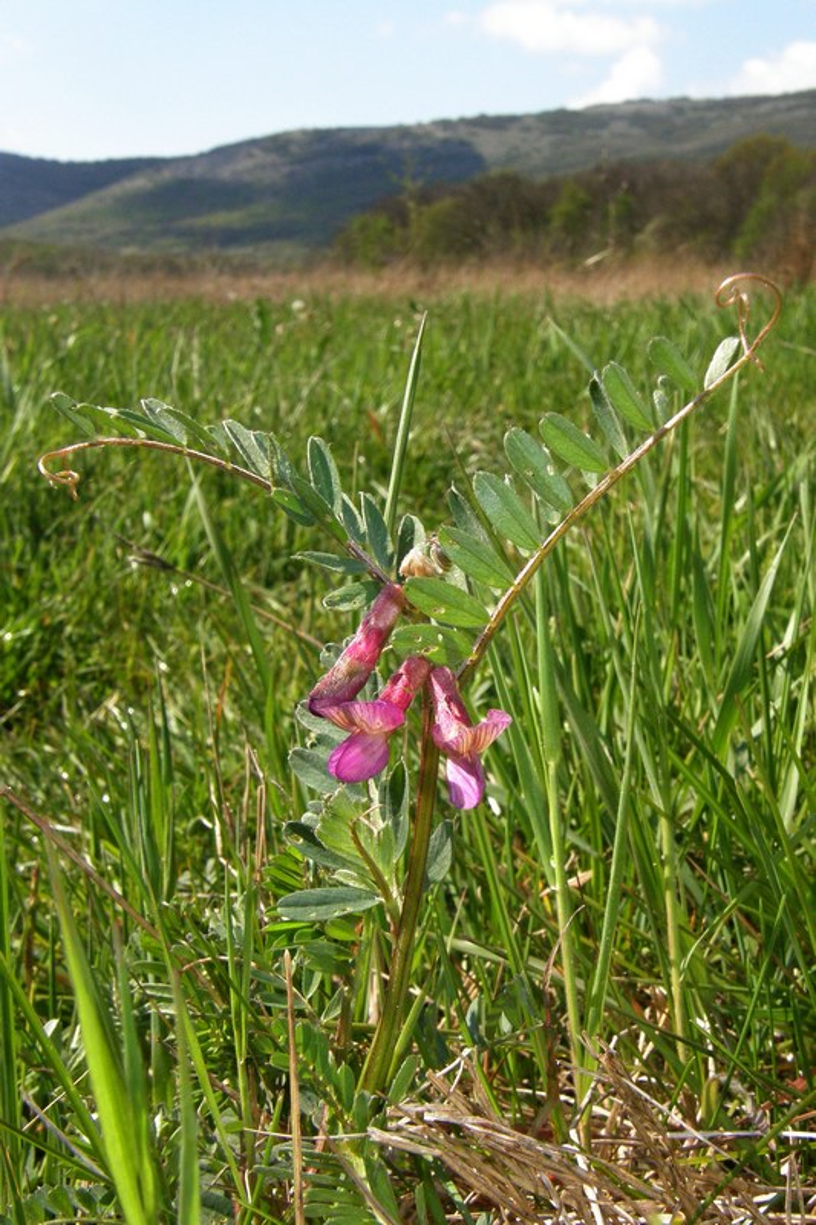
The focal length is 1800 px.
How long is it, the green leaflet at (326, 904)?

Around 0.6 in, longest side.

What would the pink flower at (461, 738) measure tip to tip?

Somewhere around 0.8 in.

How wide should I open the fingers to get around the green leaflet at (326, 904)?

0.2 in or so.

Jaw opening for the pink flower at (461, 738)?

Looks like 0.4 in.

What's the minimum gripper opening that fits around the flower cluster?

roughly 1.1 in

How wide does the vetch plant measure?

Probably around 4.3 in.

